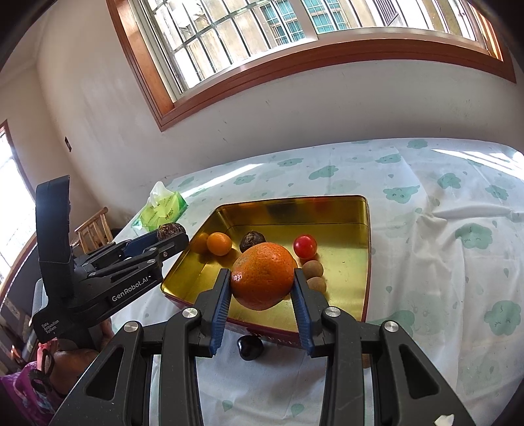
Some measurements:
Q: Moving the tangerine at (262,272) and the brown round fruit at (311,268) only sideways so that one eclipses the other as seen from the camera, which gets eclipsed, the tangerine at (262,272) or the brown round fruit at (311,268)?
A. the brown round fruit
B. the tangerine
A: A.
Q: If a fog effect that thickens with distance were added to this image, which of the tangerine at (262,272) or the dark round fruit at (250,345) would look more washed out?
A. the dark round fruit
B. the tangerine
A: A.
Q: In pixel coordinates with the origin at the top-left and y increasing downward, which has the smaller y value: the dark round fruit at (250,345) or the brown round fruit at (311,268)?
A. the brown round fruit
B. the dark round fruit
A: A.
